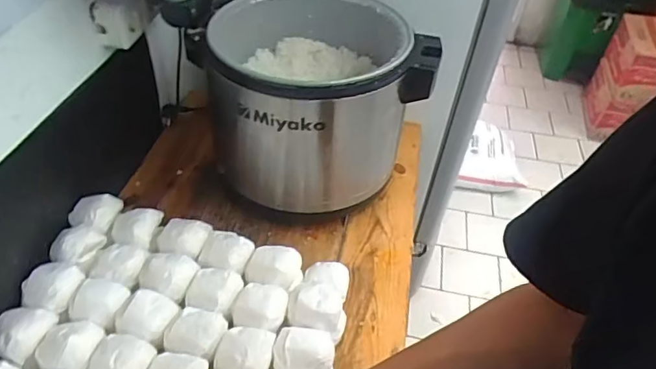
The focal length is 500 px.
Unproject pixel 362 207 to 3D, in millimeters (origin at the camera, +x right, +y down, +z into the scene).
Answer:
(65, 44, 968)

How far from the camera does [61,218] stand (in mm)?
831

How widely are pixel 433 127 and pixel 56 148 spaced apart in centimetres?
81.0

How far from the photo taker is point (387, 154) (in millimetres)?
908

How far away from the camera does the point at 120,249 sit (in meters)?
0.785

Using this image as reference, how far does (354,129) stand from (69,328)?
1.706 ft

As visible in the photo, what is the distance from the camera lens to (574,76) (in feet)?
8.221

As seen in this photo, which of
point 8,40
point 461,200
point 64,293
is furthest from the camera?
point 461,200

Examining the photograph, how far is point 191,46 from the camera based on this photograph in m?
0.856

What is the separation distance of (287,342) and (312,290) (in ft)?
0.321

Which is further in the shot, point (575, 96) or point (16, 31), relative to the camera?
point (575, 96)

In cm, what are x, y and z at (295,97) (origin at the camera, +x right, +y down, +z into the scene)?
(-4.8, -12.9, 74.6)

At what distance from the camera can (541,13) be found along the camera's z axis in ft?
8.710

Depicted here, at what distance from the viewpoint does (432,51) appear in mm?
859

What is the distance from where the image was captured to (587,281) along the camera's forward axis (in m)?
0.409

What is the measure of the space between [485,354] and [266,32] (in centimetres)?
76.0

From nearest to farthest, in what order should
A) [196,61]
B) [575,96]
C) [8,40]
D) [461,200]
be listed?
[8,40]
[196,61]
[461,200]
[575,96]

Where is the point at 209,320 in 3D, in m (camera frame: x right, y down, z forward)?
(-0.168, 0.193, 0.706)

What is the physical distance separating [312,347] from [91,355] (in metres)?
0.306

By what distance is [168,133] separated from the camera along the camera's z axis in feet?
3.640

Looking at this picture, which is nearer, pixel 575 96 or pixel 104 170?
pixel 104 170

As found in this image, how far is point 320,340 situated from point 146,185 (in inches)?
19.99

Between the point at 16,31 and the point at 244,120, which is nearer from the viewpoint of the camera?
the point at 16,31
